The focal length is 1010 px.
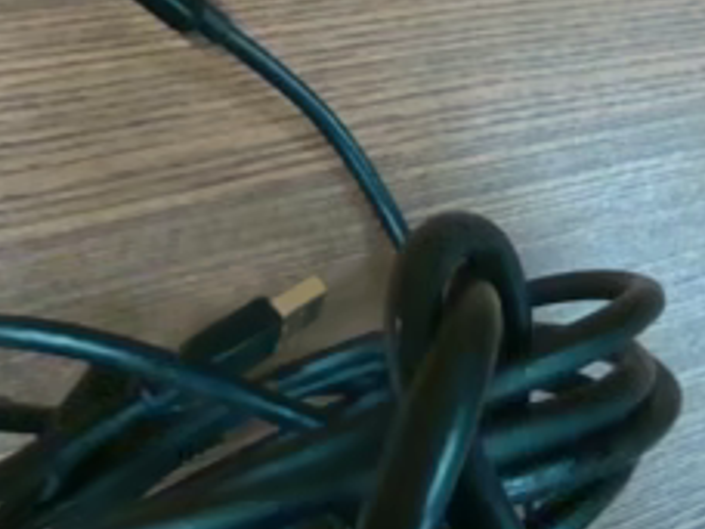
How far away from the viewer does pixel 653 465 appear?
11.53 inches

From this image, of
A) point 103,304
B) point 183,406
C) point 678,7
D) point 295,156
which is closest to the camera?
point 183,406

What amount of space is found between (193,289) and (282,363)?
2.8 cm

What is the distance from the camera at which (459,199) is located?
275 mm

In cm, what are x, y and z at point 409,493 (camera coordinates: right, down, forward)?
(0.5, 1.9, 8.5)

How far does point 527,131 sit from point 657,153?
1.82 inches

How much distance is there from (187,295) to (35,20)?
7.4 centimetres

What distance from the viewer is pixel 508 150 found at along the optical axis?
0.283 m

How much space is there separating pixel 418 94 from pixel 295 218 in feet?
0.166

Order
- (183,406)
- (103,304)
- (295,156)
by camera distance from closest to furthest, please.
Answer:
(183,406) → (103,304) → (295,156)

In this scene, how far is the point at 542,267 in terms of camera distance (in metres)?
0.284

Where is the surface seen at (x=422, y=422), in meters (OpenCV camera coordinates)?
(0.006, 0.014, 0.091)

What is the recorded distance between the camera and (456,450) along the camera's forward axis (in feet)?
0.292

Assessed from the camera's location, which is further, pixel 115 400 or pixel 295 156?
pixel 295 156

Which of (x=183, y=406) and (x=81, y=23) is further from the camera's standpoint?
(x=81, y=23)

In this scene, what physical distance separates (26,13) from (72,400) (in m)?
0.091

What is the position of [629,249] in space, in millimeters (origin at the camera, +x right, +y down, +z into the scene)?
(82, -5, 295)

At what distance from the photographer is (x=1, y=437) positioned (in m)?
0.227

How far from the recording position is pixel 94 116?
239 mm

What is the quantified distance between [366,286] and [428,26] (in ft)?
0.245

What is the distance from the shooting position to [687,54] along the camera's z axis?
1.019 ft

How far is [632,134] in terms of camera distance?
29.9 centimetres
